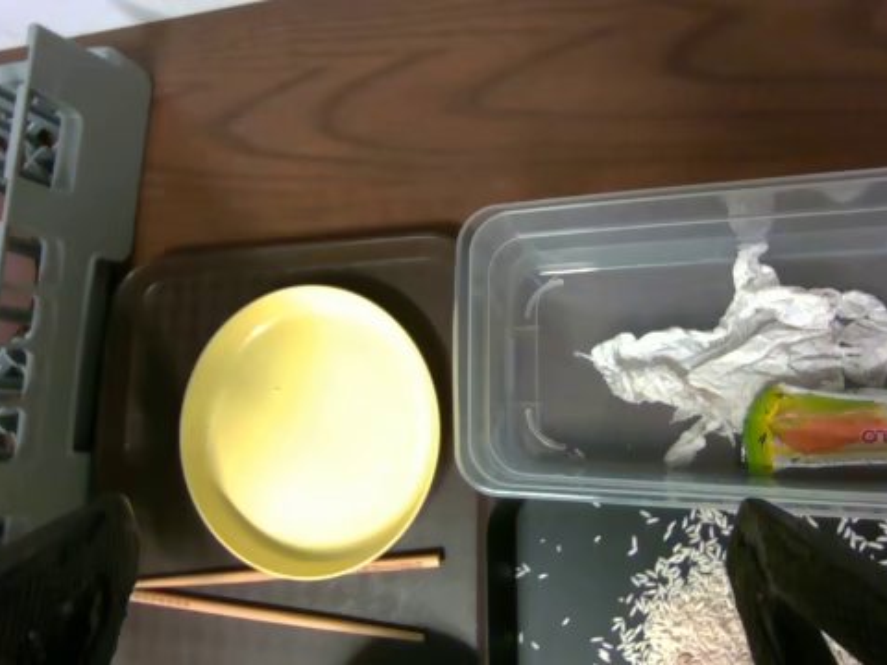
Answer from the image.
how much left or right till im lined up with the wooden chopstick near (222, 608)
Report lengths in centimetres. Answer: 13.8 centimetres to the left
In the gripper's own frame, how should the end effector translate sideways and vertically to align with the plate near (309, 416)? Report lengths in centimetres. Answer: 8.0 centimetres to the left, 14.9 centimetres down
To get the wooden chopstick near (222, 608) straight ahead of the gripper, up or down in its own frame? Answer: Down
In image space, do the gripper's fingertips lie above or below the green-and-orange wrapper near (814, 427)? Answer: Below
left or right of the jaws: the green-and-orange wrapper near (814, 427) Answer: Right
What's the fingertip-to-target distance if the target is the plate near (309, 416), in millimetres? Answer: 319 millimetres
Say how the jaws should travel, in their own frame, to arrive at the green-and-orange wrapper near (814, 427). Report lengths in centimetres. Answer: 18.6 centimetres to the right, 9.1 centimetres down, 17.1 centimetres forward
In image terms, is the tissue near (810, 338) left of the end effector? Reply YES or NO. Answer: NO
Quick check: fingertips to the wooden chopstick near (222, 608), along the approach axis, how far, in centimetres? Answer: 21.5 centimetres
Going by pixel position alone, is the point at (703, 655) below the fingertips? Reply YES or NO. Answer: YES
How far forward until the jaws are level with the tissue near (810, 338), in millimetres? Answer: 197 millimetres
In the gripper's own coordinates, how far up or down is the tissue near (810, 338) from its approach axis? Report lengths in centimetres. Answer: 5.6 centimetres down
